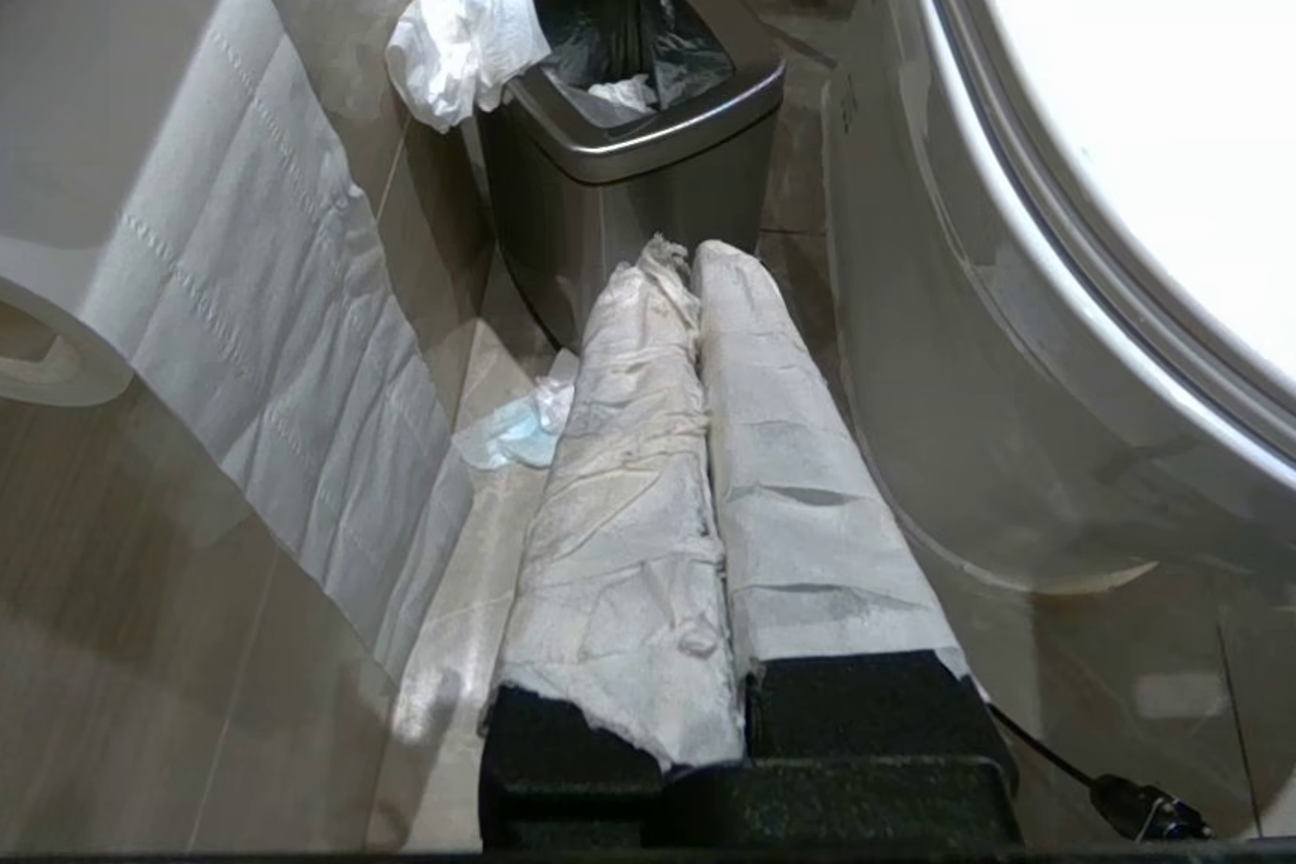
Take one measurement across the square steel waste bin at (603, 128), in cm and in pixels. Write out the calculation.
Real span ~ 21.6 cm
Opposite edges: (483, 151), (781, 95)
Span in the image = sqrt((781 - 483)**2 + (151 - 95)**2) = 303 px
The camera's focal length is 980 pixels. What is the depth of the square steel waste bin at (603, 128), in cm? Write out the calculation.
Depth = focal length * real span / span in the image = 980 * 21.6 / 303 = 69.9 cm
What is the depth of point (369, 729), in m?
0.67
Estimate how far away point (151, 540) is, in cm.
37.5
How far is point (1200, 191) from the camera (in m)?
0.37
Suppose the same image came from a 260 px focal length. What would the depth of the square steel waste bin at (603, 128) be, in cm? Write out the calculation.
Depth = focal length * real span / span in the image = 260 * 21.6 / 303 = 18.5 cm
